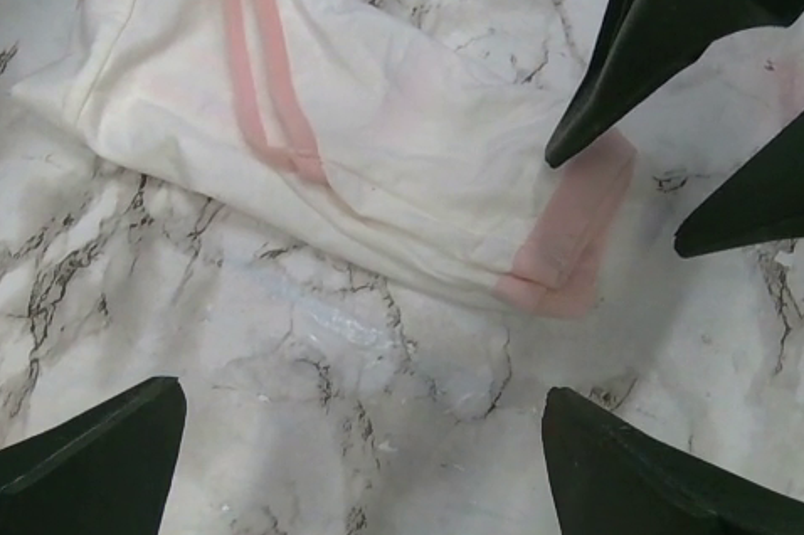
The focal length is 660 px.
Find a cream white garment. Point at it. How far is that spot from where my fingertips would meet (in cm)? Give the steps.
Where the fingertips would meet: pixel (356, 406), depth ≈ 14.9 cm
Cream white garment: pixel (217, 74), depth ≈ 25.5 cm
Forward = object depth − fingertip depth = 25.5 − 14.9 = 10.6 cm
Right of the fingertips ≈ -5.9 cm
Down from the fingertips ≈ -11.5 cm
Total distance = √(forward² + right² + down²) = √(10.6² + (-5.9)² + (-11.5)²) = 16.7 cm
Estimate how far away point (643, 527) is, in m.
0.091
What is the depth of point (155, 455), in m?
0.133
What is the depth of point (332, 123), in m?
0.252
